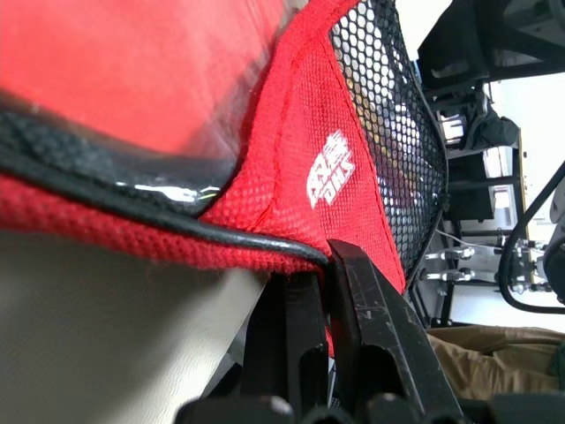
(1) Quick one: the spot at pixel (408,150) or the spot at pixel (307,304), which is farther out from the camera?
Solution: The spot at pixel (408,150)
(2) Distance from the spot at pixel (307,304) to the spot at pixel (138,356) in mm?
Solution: About 69mm
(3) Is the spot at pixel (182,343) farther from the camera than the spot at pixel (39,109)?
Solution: Yes
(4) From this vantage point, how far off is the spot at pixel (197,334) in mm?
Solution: About 122mm
